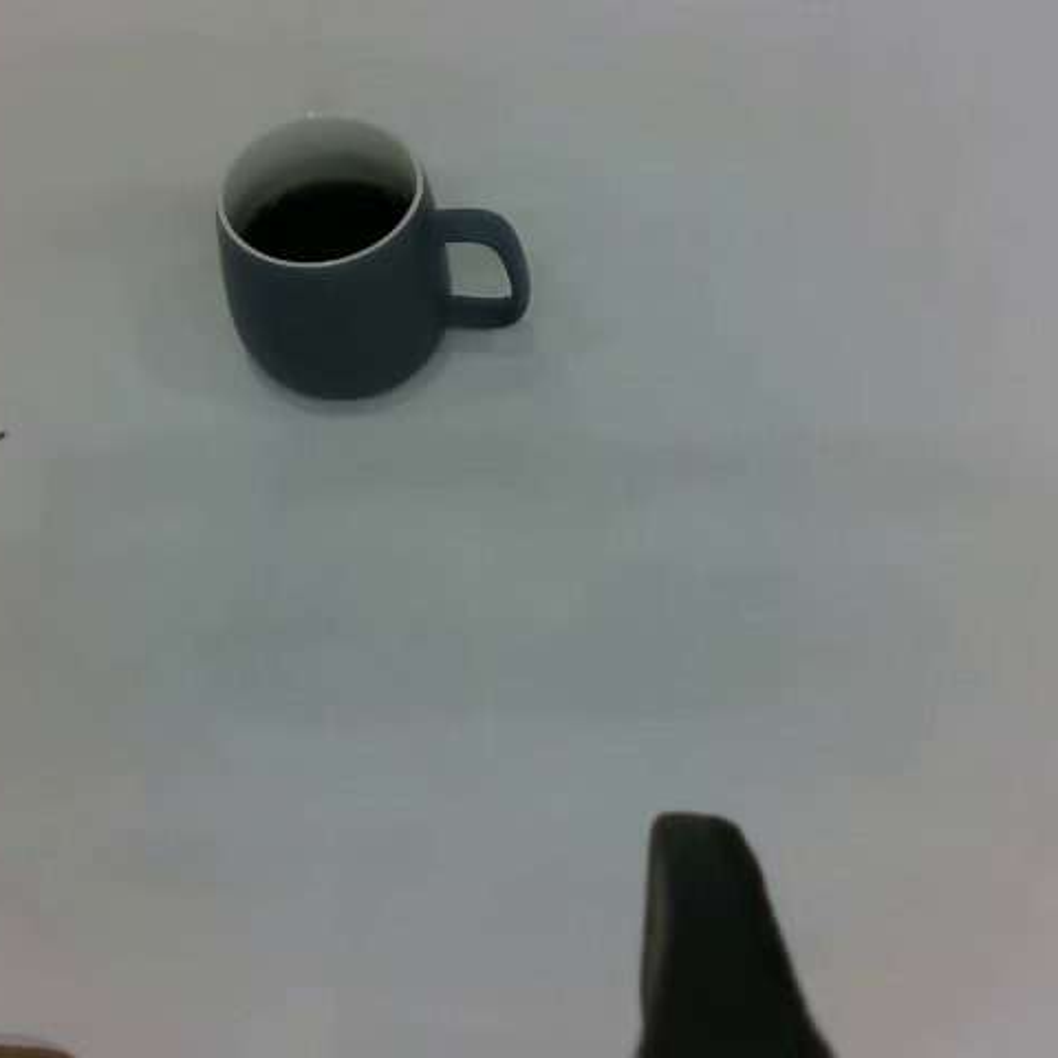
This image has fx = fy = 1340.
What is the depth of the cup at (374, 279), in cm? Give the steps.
True size ≈ 11.0 cm
Opposite edges: (291, 125), (420, 364)
Apparent size = √((420 - 291)² + (364 - 125)²) = 272 px
Depth = focal length · true size / apparent size = 1340 · 11.0 / 272 = 54.2 cm
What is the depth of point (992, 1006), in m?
0.45
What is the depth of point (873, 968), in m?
0.46
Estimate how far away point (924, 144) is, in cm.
63.6
